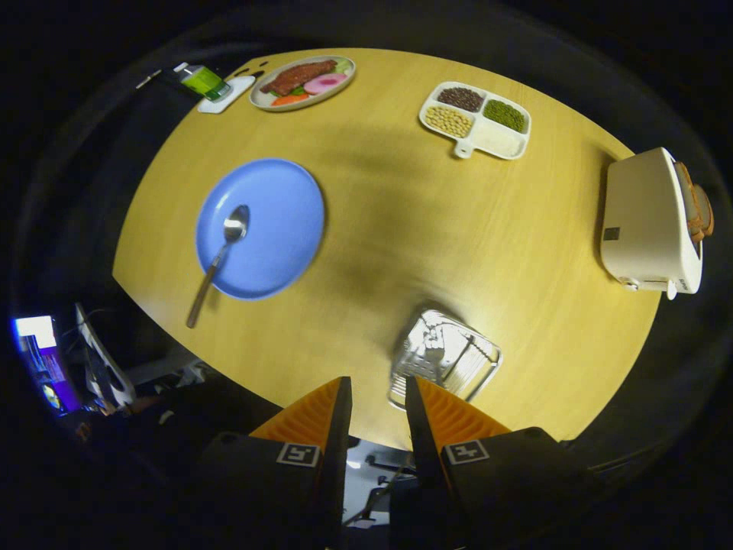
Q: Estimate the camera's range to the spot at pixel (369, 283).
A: 0.299 metres
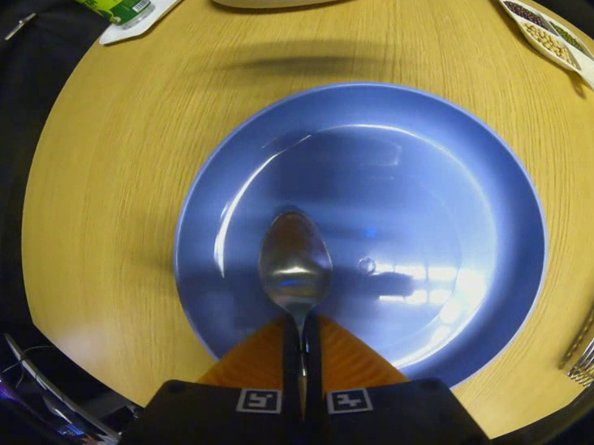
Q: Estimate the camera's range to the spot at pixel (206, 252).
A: 0.148 metres
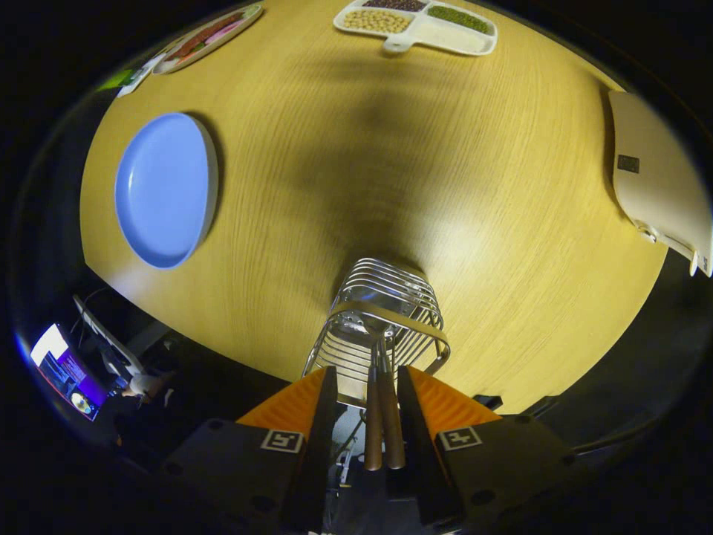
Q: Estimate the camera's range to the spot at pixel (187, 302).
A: 0.284 metres
